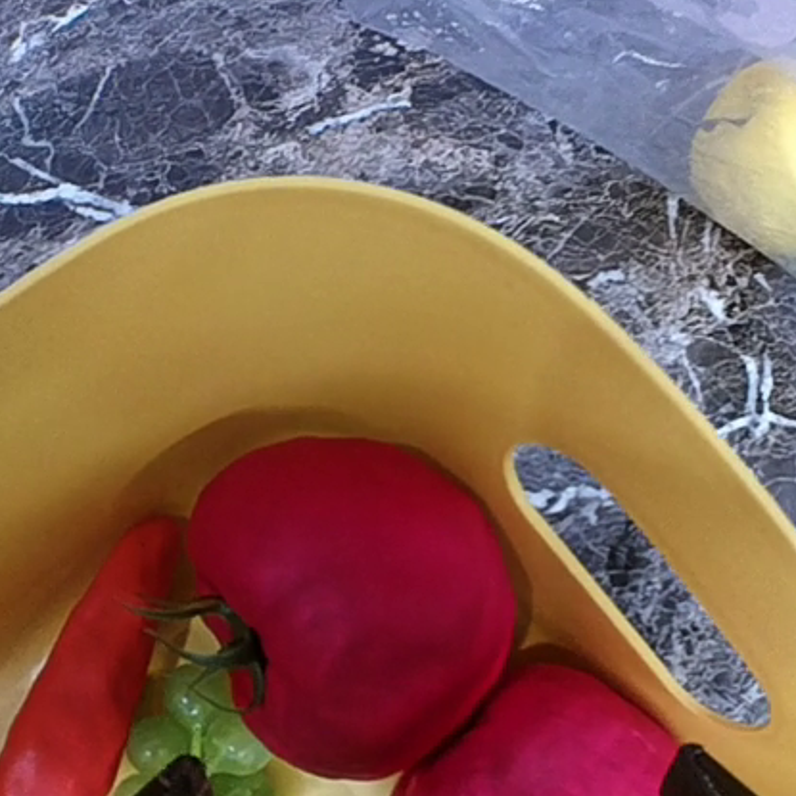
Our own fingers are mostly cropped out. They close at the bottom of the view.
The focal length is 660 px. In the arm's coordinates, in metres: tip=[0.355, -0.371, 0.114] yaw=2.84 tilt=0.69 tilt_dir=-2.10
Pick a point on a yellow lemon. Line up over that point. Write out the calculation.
Yellow lemon: pixel (789, 169)
Spot straight below the gripper: (408, 746)
Offset right in the picture ~ 0.128 m
Offset up in the picture ~ 0.160 m
Picture right, in the arm's axes = (cos(yaw), sin(yaw)) = (cos(2.84), sin(2.84)) = (-0.955, 0.297)
Picture up, in the arm's axes = (-sin(yaw), cos(yaw)) = (-0.297, -0.955)
Move = offset right * picture right + offset up * picture up = 0.128 * (-0.955, 0.297) + 0.160 * (-0.297, -0.955) = (-0.170, -0.115) m
Target = tip + move = (0.355, -0.371) + (-0.170, -0.115) = (0.185, -0.486) m
Distance to move = sqrt((-0.170)**2 + (-0.115)**2) = 0.205 m
Lined up to begin with (within 0.02 m)? 0.205 >= 0.02, so no
